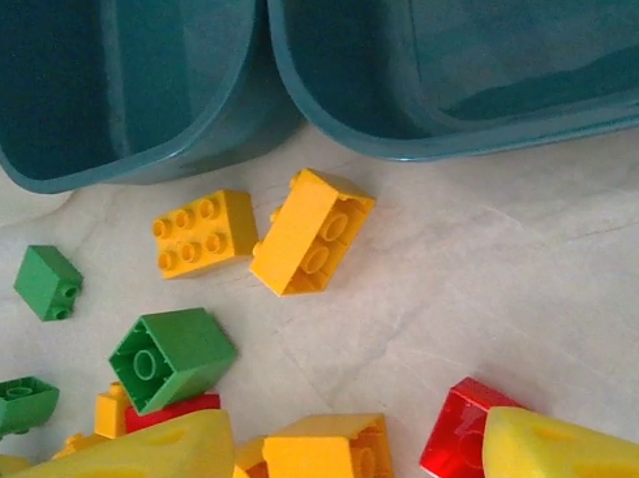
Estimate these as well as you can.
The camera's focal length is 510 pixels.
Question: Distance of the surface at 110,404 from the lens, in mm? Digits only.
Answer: 253

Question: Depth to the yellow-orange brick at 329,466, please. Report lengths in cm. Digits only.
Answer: 18.6

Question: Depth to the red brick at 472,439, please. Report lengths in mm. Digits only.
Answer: 168

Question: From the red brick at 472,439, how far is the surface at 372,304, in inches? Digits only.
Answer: 2.7

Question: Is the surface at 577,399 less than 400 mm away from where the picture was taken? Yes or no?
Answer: yes

